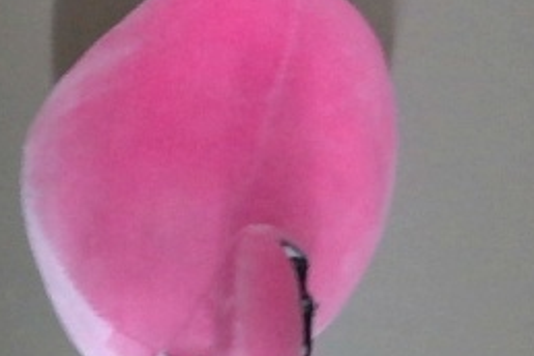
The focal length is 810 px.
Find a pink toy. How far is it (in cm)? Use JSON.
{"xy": [208, 168], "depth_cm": 24.3}
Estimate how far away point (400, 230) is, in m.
0.403
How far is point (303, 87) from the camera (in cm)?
25.0
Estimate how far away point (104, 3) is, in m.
0.358
